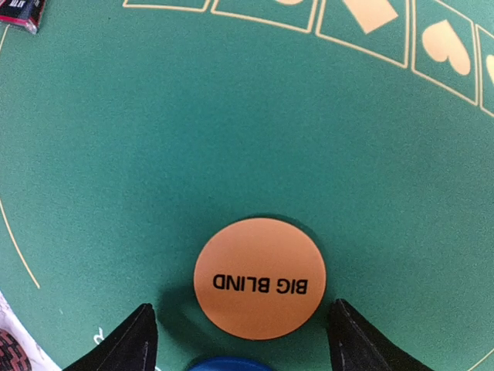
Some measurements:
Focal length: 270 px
How distant is the orange BIG BLIND button at (x=259, y=273) from the gripper fingertips? A rough figure will do. -> 0.02m.
